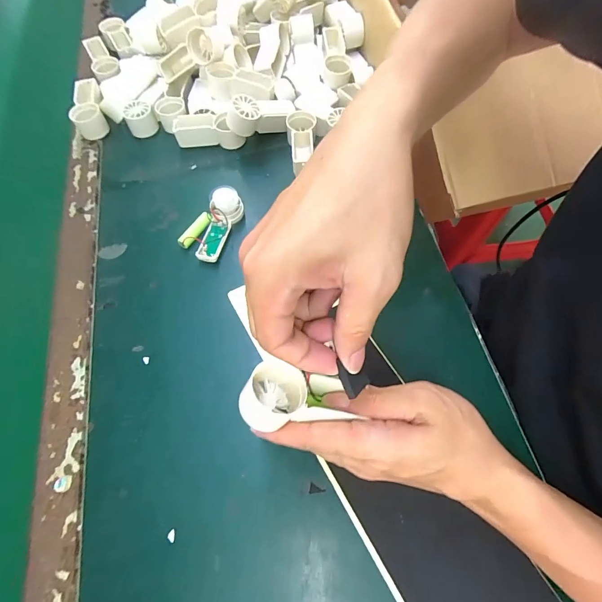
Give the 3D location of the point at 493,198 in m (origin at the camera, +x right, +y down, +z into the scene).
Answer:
(0.223, -0.119, 0.408)

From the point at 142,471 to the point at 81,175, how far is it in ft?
1.281

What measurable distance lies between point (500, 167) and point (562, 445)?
28.4cm

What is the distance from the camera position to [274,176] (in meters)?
0.478

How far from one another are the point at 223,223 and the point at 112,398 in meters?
0.223

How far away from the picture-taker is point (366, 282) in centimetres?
17.2

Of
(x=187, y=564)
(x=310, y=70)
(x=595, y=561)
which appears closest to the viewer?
(x=595, y=561)

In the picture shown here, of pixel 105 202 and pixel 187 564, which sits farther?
pixel 105 202

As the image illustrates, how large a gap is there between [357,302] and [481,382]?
238 millimetres

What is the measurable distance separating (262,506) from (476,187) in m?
0.397

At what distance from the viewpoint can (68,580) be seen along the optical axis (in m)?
0.283

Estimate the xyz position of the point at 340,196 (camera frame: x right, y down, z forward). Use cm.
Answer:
(1.8, -4.7, 16.0)

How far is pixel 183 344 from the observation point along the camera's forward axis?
37.3 cm

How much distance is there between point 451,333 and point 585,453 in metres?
0.145

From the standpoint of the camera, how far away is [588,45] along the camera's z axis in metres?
0.245

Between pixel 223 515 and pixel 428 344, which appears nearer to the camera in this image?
pixel 223 515

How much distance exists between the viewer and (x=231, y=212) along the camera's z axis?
42.1 centimetres

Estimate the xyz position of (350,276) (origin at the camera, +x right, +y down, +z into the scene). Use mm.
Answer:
(24, -12, 174)

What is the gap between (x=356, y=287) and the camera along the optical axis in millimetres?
175

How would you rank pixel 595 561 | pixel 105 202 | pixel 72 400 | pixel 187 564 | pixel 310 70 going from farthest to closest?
pixel 310 70, pixel 105 202, pixel 72 400, pixel 187 564, pixel 595 561

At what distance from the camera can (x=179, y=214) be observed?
0.443 metres

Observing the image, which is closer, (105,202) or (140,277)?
(140,277)

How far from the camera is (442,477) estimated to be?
22.8cm
